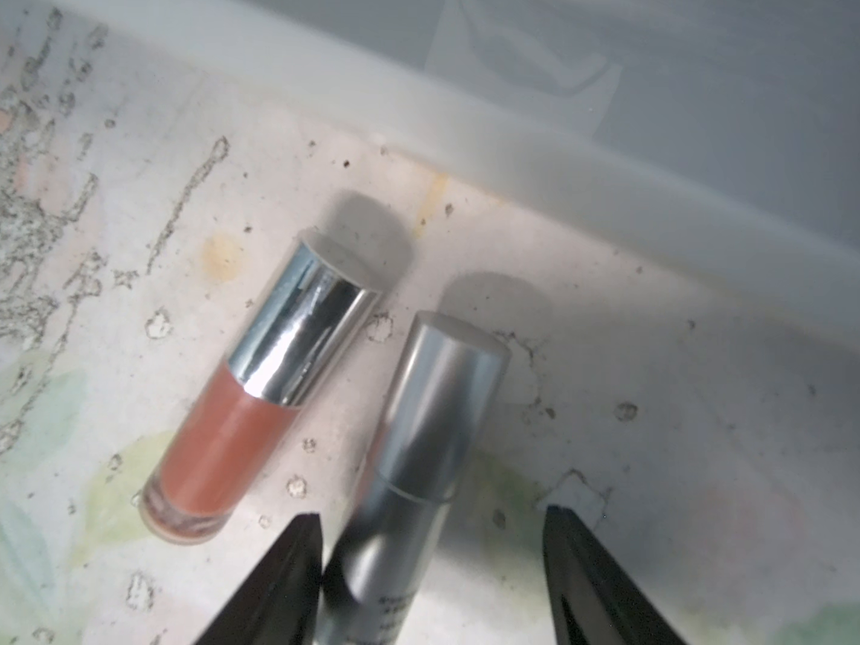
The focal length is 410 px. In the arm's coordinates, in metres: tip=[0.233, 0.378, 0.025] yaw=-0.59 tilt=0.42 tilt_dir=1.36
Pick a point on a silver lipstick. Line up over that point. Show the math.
Silver lipstick: at (427, 410)
Spot straight below the gripper: (425, 528)
Gap right in the picture ≈ 0.002 m
Gap up in the picture ≈ 0.029 m
Picture right, in the arm's axes = (cos(yaw), sin(yaw)) = (cos(-0.59), sin(-0.59)) = (0.831, -0.556)
Picture up, in the arm's axes = (-sin(yaw), cos(yaw)) = (0.556, 0.831)
Move = gap right * picture right + gap up * picture up = 0.002 * (0.831, -0.556) + 0.029 * (0.556, 0.831) = (0.018, 0.023) m
Target = tip + move = (0.233, 0.378) + (0.018, 0.023) = (0.251, 0.401) m
Length of the move = sqrt(0.018^2 + 0.023^2) = 0.029 m
Lined up before the move (within 0.02 m)? 0.029 >= 0.02, so no
